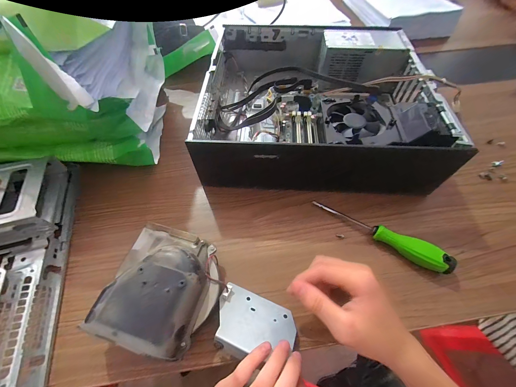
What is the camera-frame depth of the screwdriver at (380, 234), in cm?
31.2
